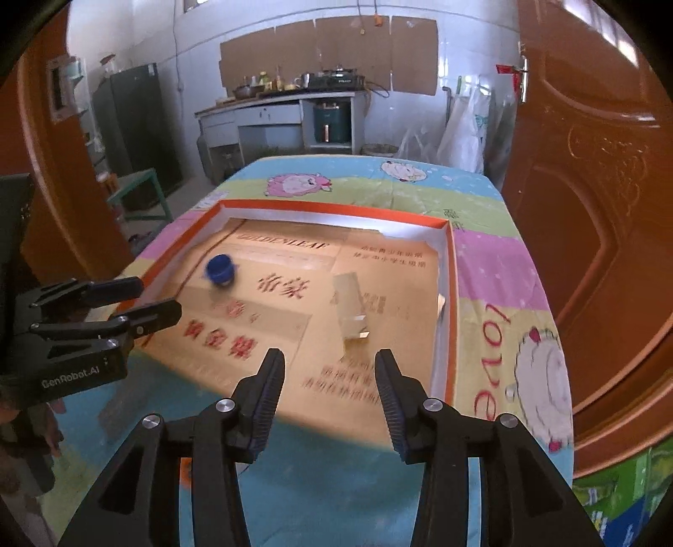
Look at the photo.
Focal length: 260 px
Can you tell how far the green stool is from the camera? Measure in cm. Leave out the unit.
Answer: 106.6
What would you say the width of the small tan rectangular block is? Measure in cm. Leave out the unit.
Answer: 2.2
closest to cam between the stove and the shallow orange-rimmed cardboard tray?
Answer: shallow orange-rimmed cardboard tray
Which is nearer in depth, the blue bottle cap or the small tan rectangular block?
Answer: small tan rectangular block
